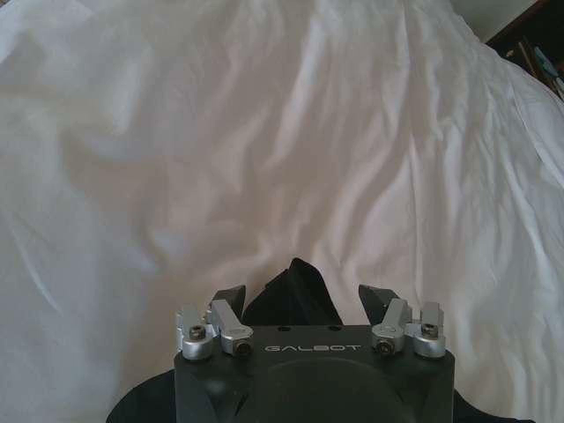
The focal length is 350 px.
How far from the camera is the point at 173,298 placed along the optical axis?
25.3cm

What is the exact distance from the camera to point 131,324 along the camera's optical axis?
226mm

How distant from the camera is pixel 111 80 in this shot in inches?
10.82

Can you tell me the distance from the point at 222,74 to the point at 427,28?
0.752 m

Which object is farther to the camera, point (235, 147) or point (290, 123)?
point (290, 123)

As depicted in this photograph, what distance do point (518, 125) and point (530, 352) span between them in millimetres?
772

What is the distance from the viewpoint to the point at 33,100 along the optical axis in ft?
0.764

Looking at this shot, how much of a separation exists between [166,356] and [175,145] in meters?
0.170

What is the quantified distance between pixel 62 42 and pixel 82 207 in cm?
14.0

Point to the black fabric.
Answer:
[294, 295]

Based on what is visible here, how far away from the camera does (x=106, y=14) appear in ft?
0.971

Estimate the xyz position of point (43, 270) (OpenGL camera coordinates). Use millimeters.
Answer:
(-136, -31, -196)

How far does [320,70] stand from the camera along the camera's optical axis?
0.487 m

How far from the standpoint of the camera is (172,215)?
0.275 metres

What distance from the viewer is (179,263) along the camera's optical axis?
0.265m

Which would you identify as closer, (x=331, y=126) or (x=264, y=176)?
(x=264, y=176)

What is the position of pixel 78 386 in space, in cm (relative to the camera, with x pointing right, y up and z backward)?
(-11.6, -9.7, -19.5)

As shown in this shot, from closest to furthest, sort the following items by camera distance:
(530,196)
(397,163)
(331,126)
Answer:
(331,126)
(397,163)
(530,196)
